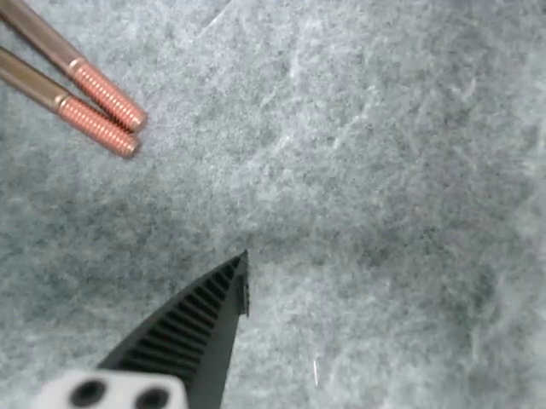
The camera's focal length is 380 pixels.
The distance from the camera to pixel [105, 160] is 14.5 cm.
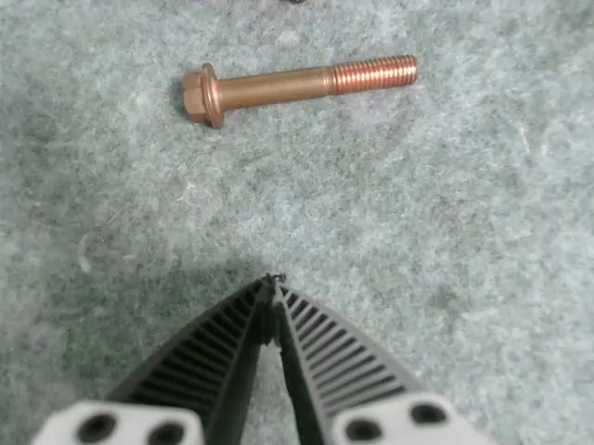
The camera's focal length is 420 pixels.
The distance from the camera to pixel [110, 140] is 15.2 cm.
